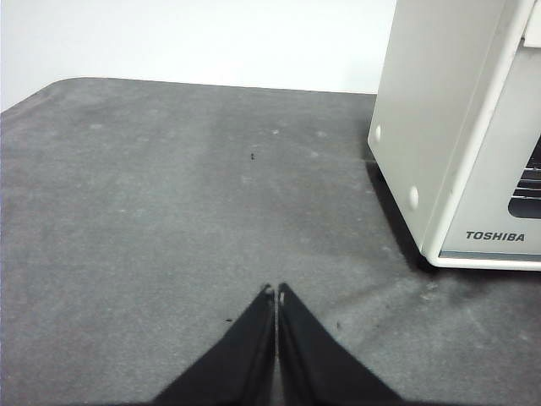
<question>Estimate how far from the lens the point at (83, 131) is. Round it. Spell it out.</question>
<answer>Forty-nine centimetres</answer>
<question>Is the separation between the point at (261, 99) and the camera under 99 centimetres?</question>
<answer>Yep</answer>
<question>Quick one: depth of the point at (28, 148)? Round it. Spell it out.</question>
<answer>Forty-four centimetres</answer>
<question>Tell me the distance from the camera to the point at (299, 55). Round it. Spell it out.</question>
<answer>Sixty-six centimetres</answer>
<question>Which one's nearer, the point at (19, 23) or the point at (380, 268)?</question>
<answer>The point at (380, 268)</answer>
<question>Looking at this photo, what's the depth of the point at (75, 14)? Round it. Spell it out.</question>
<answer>Sixty-one centimetres</answer>
